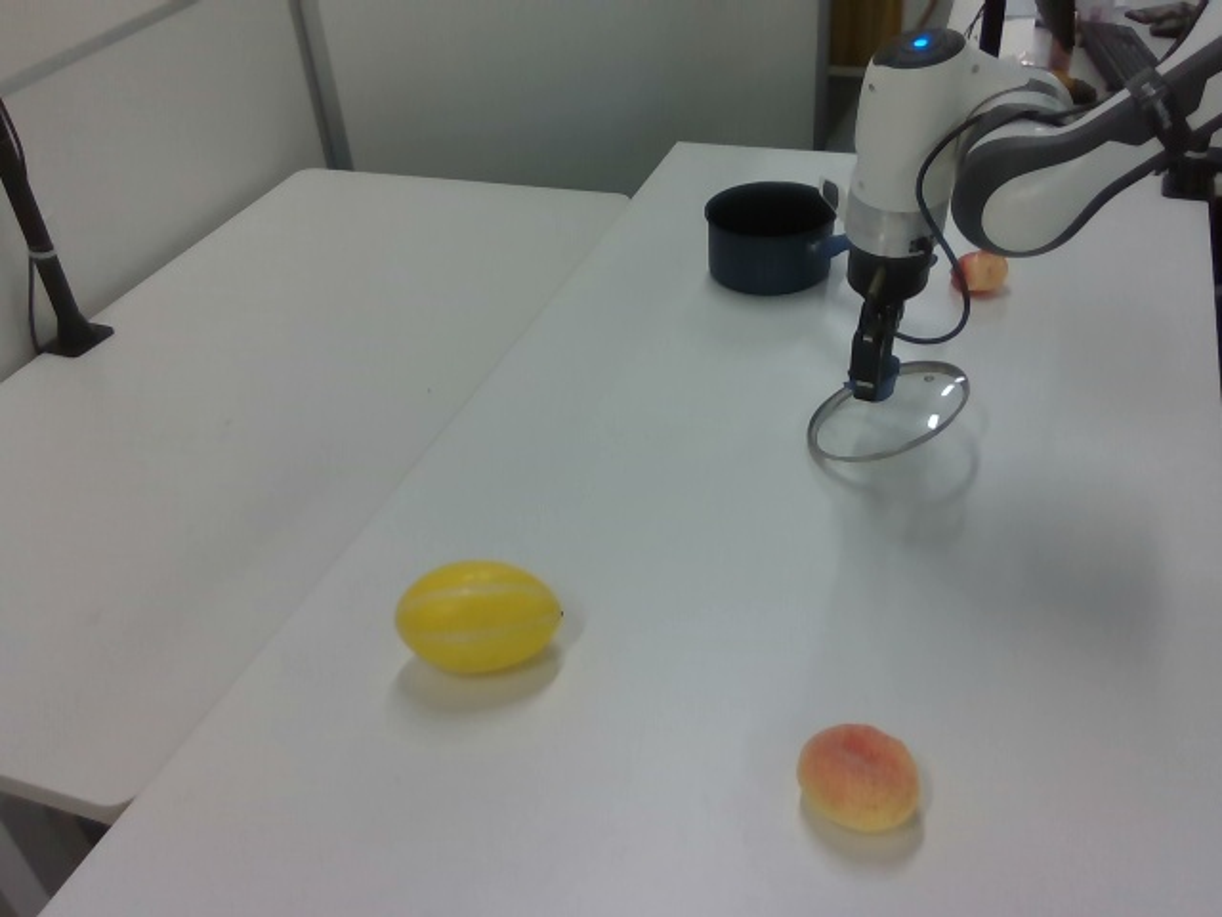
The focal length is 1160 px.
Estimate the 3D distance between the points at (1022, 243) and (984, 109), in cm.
12.2
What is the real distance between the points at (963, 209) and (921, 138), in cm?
7.8
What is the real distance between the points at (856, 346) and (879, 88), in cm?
24.3
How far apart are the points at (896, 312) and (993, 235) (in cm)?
20.4
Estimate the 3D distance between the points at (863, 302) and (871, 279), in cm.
5.0
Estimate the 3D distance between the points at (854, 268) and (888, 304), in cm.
4.6
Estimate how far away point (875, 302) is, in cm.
107.8
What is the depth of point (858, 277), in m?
1.07
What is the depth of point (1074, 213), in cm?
88.2
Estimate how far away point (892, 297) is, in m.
1.07
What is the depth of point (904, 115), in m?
0.94
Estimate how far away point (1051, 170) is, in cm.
86.4
